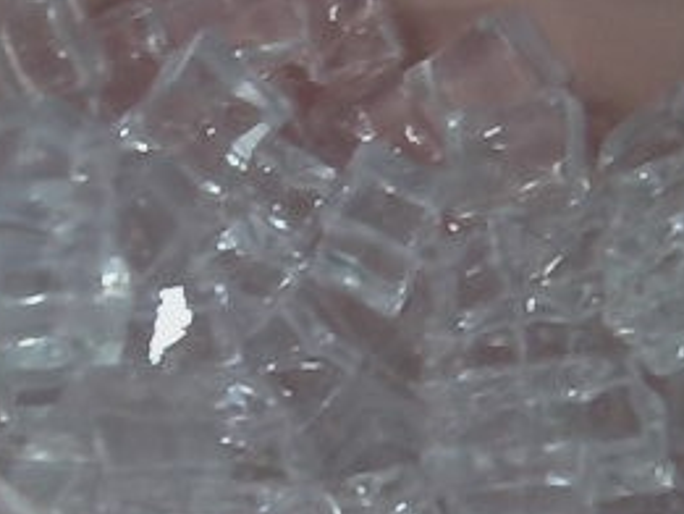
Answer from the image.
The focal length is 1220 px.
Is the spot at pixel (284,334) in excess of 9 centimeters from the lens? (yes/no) Yes
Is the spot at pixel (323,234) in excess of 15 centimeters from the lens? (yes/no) Yes
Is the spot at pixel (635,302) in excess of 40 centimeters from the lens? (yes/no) No
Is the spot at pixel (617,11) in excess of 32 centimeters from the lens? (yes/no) No
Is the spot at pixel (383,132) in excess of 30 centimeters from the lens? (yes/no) No
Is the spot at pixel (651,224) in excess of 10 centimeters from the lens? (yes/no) Yes
